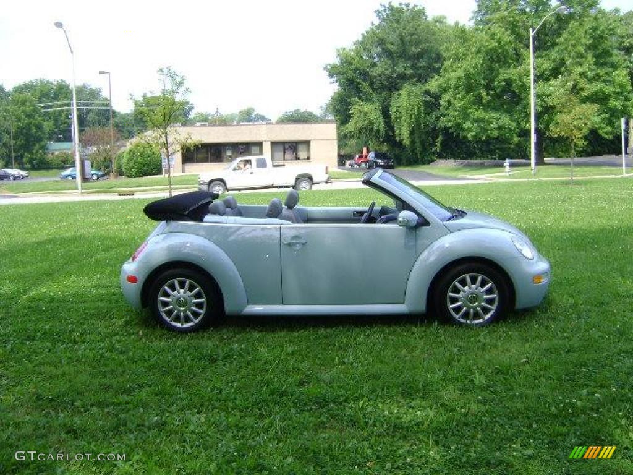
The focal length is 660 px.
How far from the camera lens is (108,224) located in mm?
14578

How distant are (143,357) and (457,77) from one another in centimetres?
4309

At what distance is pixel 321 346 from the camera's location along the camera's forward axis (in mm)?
5223

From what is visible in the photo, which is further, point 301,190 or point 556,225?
point 301,190

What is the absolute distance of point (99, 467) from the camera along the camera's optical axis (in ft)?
11.0

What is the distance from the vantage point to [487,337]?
526 cm

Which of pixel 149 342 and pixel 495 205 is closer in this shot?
pixel 149 342

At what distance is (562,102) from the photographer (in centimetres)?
2638

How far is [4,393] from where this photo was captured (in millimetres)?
4410

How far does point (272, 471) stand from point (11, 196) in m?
35.9

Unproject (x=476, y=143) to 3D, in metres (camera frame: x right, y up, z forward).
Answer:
(14.49, 8.46, 59.50)

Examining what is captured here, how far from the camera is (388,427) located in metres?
3.73

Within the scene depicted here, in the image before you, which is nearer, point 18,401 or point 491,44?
point 18,401

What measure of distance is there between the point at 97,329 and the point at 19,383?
133cm

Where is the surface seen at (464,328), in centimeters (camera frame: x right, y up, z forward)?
(124, -76, 550)

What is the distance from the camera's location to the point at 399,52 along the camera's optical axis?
58.9 meters

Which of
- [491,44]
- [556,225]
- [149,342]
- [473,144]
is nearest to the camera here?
[149,342]

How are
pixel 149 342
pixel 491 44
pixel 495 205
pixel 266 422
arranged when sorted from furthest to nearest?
pixel 491 44
pixel 495 205
pixel 149 342
pixel 266 422

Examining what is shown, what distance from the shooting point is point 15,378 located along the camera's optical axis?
4.72 m

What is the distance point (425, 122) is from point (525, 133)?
11.2m

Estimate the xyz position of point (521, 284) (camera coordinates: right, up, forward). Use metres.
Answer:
(1.74, -0.40, 5.58)

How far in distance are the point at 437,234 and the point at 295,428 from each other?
8.19 ft

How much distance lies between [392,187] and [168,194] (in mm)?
23674
